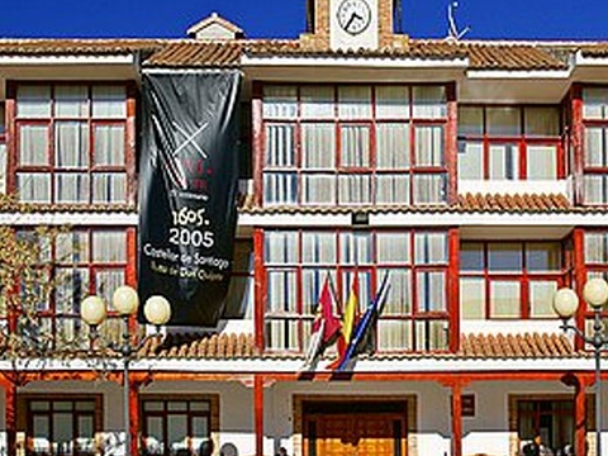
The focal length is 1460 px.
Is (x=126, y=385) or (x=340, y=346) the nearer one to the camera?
(x=126, y=385)

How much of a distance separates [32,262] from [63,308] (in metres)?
3.21

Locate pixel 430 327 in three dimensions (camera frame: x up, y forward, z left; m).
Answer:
(-1.99, 29.24, -2.52)

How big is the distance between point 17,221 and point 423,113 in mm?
8433

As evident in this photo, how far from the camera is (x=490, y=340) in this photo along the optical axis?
30.2 metres

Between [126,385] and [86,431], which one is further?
[86,431]

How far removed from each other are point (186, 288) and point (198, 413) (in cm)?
340

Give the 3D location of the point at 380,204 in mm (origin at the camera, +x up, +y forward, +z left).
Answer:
(471, 29350, -1542)

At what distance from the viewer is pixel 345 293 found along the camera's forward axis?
95.8 feet

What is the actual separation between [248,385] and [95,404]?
3.73m

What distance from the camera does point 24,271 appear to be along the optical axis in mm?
25736

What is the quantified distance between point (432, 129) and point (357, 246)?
283 cm

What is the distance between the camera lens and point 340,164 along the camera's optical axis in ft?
96.8

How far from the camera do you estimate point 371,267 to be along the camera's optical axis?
1152 inches

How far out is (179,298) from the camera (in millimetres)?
29053

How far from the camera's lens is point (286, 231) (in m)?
29.4

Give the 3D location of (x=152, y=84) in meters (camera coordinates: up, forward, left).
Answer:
(2.87, 29.21, 3.01)

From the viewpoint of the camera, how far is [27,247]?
25.4 metres

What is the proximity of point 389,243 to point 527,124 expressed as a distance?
4495 millimetres

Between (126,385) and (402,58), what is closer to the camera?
(126,385)

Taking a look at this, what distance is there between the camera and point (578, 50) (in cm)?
2951
